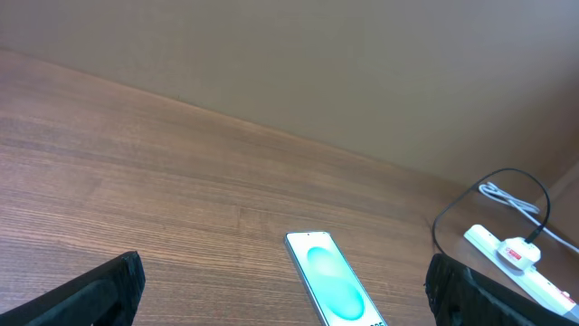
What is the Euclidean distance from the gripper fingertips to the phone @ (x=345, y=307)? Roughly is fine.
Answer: ~25cm.
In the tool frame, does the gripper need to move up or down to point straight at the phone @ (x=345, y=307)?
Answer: Down.
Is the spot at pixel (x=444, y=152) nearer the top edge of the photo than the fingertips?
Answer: Yes.
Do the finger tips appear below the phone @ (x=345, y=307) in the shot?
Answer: No.
